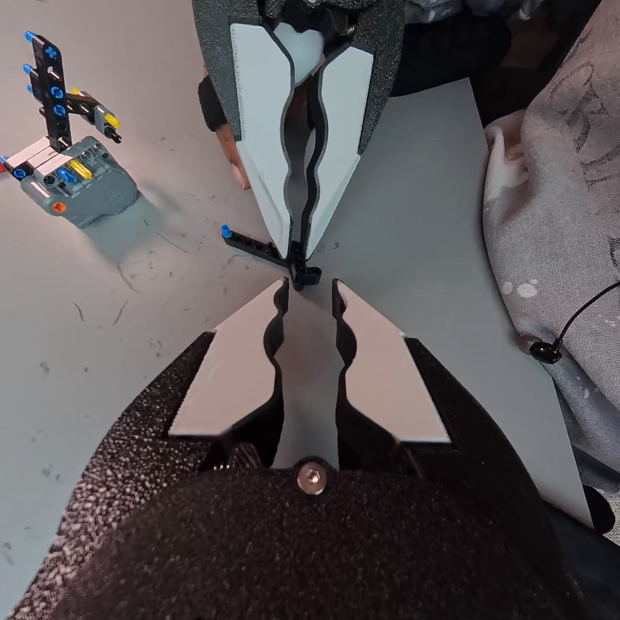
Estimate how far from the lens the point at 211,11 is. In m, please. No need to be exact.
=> Around 0.10m.
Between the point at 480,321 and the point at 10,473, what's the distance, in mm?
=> approx 289mm
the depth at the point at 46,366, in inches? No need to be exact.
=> Maybe 6in.
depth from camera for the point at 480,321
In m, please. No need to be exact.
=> 0.18m, roughly.
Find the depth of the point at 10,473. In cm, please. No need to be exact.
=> I'd estimate 14cm.
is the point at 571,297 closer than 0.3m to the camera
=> yes
